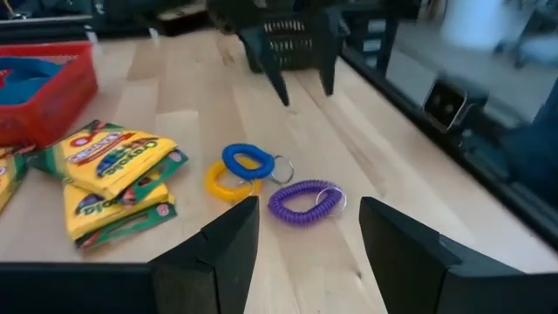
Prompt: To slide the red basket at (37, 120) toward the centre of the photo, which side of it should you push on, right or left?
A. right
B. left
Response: B

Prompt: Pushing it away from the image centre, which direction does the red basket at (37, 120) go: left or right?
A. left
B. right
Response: A

